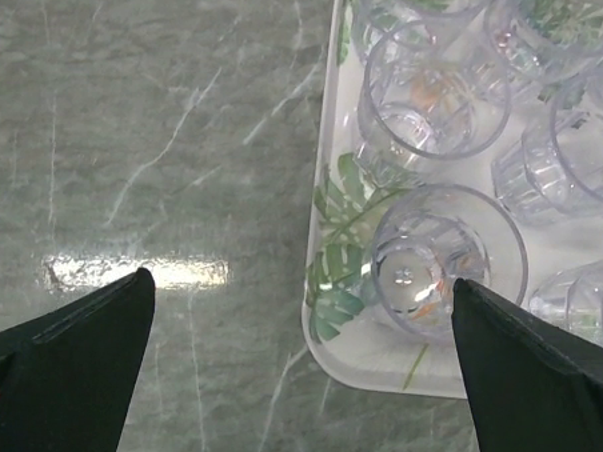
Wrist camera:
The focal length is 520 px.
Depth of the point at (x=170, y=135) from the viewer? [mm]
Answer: 352
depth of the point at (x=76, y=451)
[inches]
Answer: 4.2
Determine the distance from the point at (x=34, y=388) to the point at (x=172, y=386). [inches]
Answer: 9.5
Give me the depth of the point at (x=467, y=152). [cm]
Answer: 36.2
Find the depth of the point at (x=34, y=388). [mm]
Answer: 91
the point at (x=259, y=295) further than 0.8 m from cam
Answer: no
